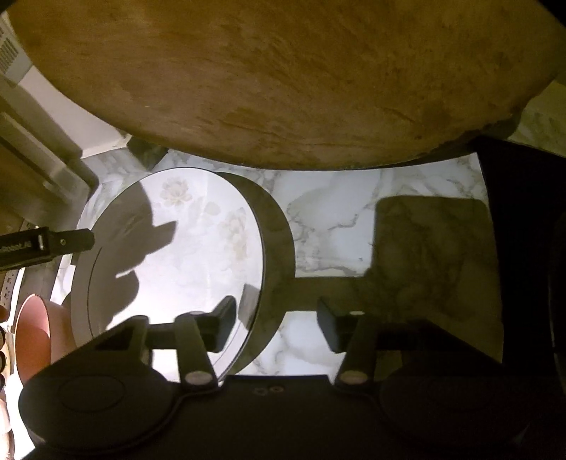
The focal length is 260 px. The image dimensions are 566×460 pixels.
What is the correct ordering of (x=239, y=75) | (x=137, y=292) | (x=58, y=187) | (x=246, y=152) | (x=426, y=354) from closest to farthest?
(x=426, y=354) < (x=239, y=75) < (x=137, y=292) < (x=246, y=152) < (x=58, y=187)

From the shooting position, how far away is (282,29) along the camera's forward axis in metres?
0.107

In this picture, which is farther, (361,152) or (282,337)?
(361,152)

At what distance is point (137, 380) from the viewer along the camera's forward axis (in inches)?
1.96

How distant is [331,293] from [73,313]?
23.3cm

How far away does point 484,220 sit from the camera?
164mm

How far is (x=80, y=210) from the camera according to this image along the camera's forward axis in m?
0.297

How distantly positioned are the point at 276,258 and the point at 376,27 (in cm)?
16.9

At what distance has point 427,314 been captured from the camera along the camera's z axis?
0.152 meters

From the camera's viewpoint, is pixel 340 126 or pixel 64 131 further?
pixel 64 131

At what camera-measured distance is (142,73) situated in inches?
5.49

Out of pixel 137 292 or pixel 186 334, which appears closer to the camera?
pixel 186 334

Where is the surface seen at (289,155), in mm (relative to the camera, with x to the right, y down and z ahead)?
(9, -71, 212)

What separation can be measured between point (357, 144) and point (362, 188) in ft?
0.124

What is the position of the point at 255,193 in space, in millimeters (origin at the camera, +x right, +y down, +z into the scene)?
(-20, -41, 230)

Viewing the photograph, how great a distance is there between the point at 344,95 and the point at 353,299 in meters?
0.134

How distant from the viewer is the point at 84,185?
30.0cm

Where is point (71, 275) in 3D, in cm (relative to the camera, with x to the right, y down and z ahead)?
(-26.2, 4.5, 25.5)

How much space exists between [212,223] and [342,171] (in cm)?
11.8

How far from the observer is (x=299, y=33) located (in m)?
0.109

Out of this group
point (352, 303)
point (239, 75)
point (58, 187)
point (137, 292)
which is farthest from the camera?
point (58, 187)

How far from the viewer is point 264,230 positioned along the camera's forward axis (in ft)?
0.692

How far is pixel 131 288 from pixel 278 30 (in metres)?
0.216
